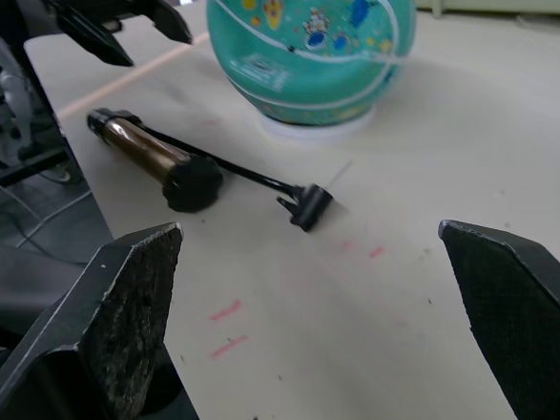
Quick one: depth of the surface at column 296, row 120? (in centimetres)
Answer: 33.1
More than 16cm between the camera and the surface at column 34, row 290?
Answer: yes
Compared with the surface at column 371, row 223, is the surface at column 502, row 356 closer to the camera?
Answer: yes
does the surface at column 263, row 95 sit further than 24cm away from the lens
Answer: yes
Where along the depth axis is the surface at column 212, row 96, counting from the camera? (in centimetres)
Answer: 43.0
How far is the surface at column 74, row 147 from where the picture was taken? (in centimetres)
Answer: 37.9
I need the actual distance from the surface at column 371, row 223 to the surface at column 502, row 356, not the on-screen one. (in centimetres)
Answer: 18.3
